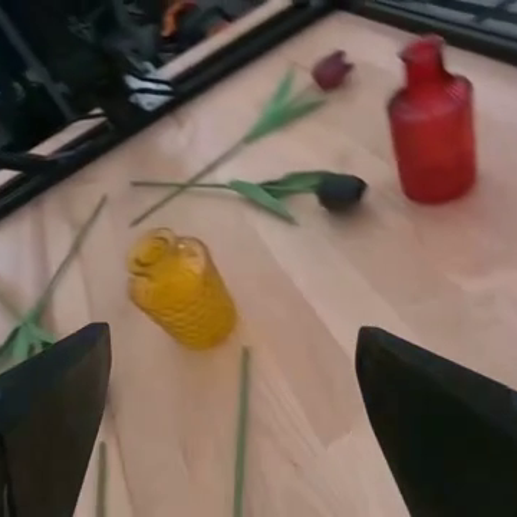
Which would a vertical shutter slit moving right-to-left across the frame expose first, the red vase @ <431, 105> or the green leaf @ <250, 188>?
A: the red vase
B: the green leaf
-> A
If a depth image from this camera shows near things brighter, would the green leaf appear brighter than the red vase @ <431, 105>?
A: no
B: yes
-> A
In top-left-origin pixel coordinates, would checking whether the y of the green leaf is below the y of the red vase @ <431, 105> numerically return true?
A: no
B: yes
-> A
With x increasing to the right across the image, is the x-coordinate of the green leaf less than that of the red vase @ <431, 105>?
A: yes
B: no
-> A
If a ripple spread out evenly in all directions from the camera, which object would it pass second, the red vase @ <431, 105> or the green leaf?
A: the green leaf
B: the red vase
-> A
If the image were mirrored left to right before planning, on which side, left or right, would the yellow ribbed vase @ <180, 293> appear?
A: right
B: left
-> A
